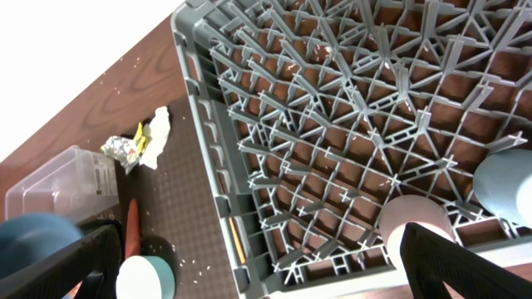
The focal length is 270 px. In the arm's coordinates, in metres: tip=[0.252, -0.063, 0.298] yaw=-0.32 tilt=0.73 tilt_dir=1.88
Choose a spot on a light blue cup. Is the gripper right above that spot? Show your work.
Light blue cup: at (503, 174)
Going straight down, the gripper lands at: (369, 203)
Offset right in the picture ≈ 0.125 m
Offset up in the picture ≈ 0.035 m
Picture right, in the arm's axes = (cos(yaw), sin(yaw)) = (cos(-0.32), sin(-0.32)) = (0.949, -0.315)
Picture up, in the arm's axes = (-sin(yaw), cos(yaw)) = (0.315, 0.949)
Move = offset right × picture right + offset up × picture up = 0.125 × (0.949, -0.315) + 0.035 × (0.315, 0.949) = (0.130, -0.006) m
Goal = tip + move = (0.252, -0.063) + (0.130, -0.006) = (0.382, -0.069) m
Distance to move = √(0.130² + (-0.006)²) = 0.130 m
Lined up (within 0.02 m)? 0.130 ≥ 0.02, so no
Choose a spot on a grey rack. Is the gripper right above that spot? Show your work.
Grey rack: at (477, 30)
Going straight down, the gripper lands at: (369, 203)
Offset right in the picture ≈ 0.132 m
Offset up in the picture ≈ 0.207 m
Picture right, in the arm's axes = (cos(yaw), sin(yaw)) = (cos(-0.32), sin(-0.32)) = (0.949, -0.315)
Picture up, in the arm's axes = (-sin(yaw), cos(yaw)) = (0.315, 0.949)
Move = offset right × picture right + offset up × picture up = 0.132 × (0.949, -0.315) + 0.207 × (0.315, 0.949) = (0.190, 0.155) m
Goal = tip + move = (0.252, -0.063) + (0.190, 0.155) = (0.442, 0.092) m
Distance to move = √(0.190² + 0.155²) = 0.245 m
Lined up (within 0.02 m)? 0.245 ≥ 0.02, so no
